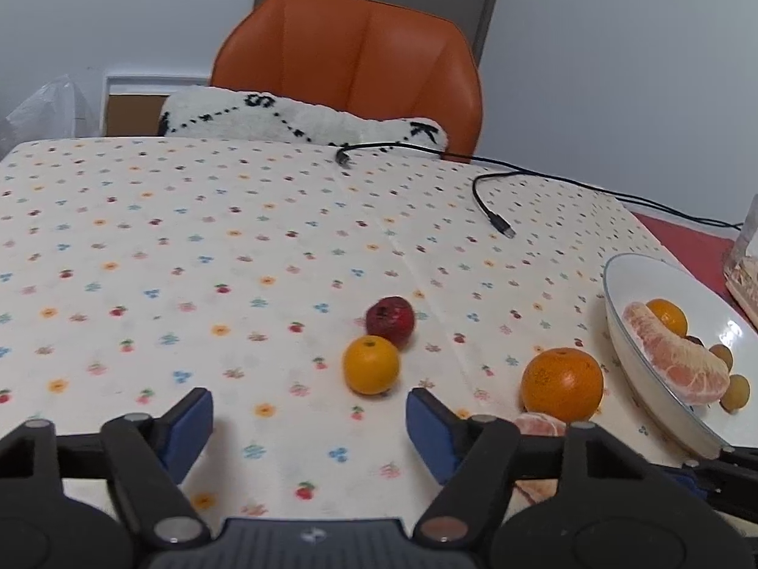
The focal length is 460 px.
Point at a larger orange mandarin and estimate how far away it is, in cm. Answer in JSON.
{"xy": [562, 383], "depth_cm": 17.4}
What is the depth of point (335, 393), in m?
0.195
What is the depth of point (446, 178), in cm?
42.5
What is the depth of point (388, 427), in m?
0.184
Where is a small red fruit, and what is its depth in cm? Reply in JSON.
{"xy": [389, 320], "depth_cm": 21.2}
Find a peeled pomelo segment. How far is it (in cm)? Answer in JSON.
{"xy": [694, 372], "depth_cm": 19.2}
